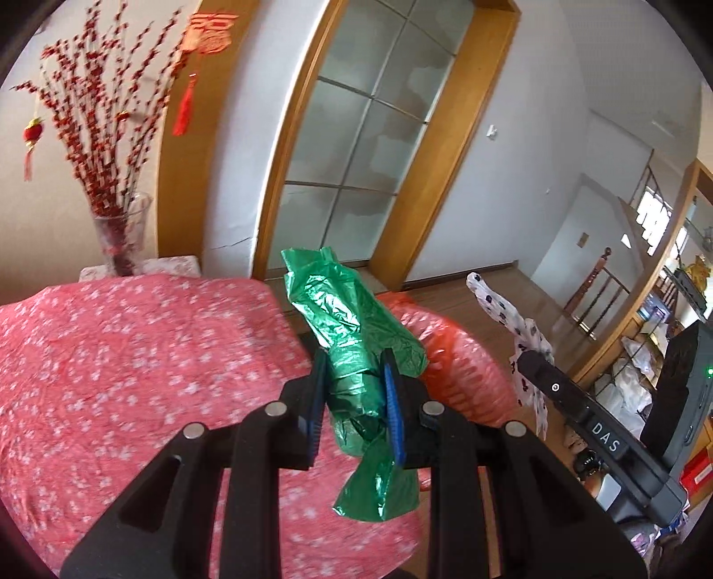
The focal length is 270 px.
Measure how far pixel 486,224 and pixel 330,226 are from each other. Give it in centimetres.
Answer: Around 134.9cm.
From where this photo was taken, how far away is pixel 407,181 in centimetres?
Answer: Around 154.6cm.
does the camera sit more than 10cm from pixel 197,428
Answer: No.
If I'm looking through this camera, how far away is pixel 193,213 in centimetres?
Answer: Around 70.3cm.
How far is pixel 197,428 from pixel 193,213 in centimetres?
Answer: Around 82.5cm.
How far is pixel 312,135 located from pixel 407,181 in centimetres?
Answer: Around 69.1cm.
